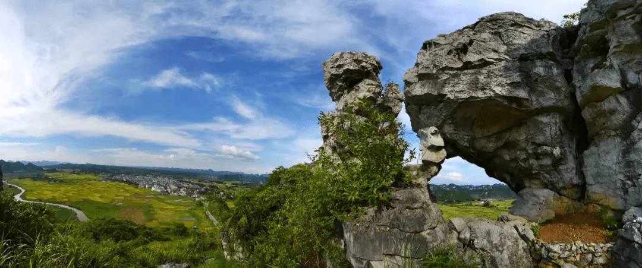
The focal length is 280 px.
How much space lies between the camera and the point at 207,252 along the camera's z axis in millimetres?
35969

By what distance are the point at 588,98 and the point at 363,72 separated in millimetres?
12598

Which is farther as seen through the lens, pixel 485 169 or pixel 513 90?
pixel 485 169

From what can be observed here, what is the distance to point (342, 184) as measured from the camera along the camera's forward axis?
12.3 metres

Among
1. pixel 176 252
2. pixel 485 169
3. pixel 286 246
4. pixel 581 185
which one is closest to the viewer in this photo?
pixel 286 246

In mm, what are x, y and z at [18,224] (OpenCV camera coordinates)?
(-11047, 3317, 10133)

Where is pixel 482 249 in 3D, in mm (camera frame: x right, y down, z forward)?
(6150, 4394, 10586)

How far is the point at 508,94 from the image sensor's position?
52.6 ft

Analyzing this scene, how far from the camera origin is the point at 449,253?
10.3 m

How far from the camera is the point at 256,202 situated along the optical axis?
1647 centimetres

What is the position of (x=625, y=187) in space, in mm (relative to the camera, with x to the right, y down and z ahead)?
(13999, 2458, 12766)

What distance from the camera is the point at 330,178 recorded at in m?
12.6

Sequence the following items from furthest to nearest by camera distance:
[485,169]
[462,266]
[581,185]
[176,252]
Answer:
[176,252] → [485,169] → [581,185] → [462,266]

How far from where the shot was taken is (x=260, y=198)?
16.8 meters

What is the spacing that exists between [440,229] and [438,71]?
10746mm

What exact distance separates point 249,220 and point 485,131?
16.2m

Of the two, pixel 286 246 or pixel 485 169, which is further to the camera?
pixel 485 169

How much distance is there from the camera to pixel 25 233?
1004 cm

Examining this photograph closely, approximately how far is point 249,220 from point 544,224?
1609 cm

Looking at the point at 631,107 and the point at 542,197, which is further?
the point at 542,197

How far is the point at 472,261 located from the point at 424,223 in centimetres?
218

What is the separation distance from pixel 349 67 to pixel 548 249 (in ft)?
48.6

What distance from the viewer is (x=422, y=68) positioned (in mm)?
18234
